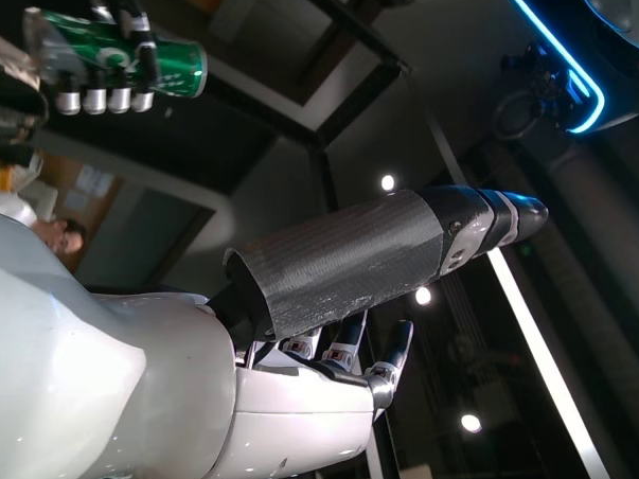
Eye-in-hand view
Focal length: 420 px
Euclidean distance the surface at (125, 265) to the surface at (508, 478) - 431 centimetres
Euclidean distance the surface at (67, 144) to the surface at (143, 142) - 56 centimetres
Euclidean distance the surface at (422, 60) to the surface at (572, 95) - 294 centimetres
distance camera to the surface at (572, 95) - 29 centimetres
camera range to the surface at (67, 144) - 325 centimetres
